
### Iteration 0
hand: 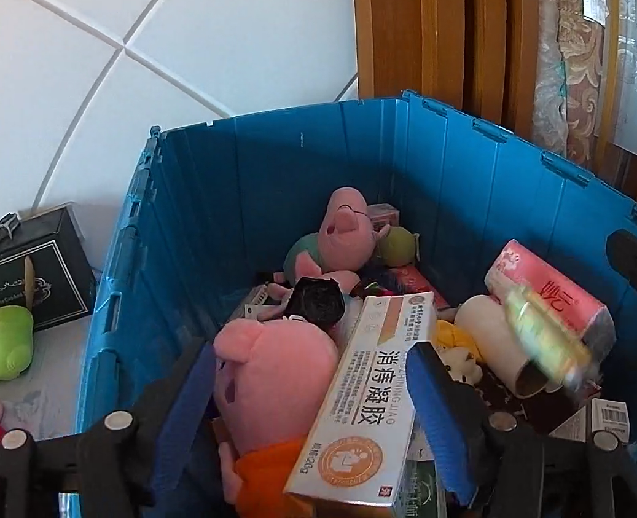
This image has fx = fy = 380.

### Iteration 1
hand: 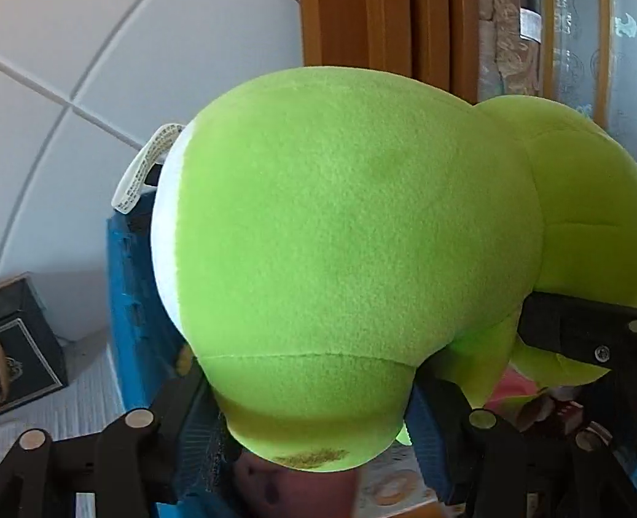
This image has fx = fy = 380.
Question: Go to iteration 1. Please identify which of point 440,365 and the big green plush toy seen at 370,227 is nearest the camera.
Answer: The big green plush toy seen at 370,227.

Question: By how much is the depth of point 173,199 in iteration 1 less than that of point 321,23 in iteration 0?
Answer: 48.6 centimetres.

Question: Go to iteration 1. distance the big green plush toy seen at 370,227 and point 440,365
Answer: 4.9 centimetres.

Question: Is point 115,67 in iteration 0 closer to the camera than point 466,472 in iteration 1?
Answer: No.

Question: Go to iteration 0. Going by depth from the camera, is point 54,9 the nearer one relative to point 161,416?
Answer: No.

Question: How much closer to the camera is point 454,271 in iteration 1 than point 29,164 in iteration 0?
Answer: 42.4 centimetres.

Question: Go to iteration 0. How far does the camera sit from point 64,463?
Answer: 6.2 centimetres.

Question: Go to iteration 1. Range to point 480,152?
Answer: 8.6 centimetres.

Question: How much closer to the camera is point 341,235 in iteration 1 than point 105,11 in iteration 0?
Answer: 36.8 centimetres.

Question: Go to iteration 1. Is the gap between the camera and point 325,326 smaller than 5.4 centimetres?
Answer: No.

